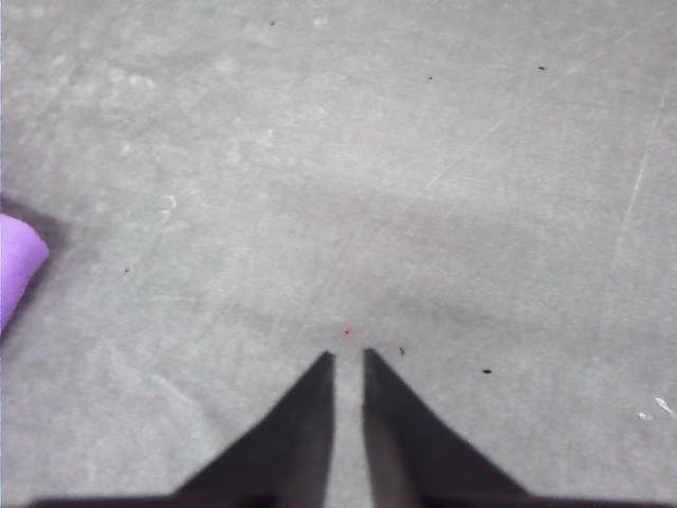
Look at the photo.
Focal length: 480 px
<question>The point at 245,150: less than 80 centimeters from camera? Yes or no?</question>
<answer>Yes.</answer>
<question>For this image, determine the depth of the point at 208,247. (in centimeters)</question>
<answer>33.6 centimeters.</answer>
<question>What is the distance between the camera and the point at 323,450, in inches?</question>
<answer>3.7 inches.</answer>
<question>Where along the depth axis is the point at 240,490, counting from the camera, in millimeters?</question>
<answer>67 millimeters.</answer>
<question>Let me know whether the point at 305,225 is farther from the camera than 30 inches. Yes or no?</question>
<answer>No.</answer>
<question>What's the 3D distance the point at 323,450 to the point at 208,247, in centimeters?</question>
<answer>26.2 centimeters.</answer>
